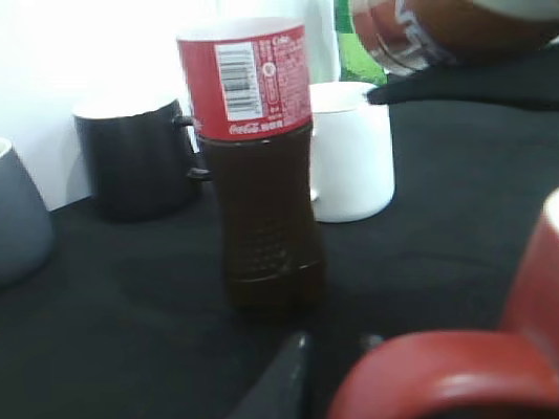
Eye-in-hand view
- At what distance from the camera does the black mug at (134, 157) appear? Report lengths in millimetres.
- About 391 millimetres
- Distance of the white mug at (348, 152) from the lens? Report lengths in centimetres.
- About 36 centimetres
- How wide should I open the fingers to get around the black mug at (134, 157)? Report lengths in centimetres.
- About 8 centimetres
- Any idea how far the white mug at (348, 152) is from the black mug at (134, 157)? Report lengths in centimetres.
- About 16 centimetres
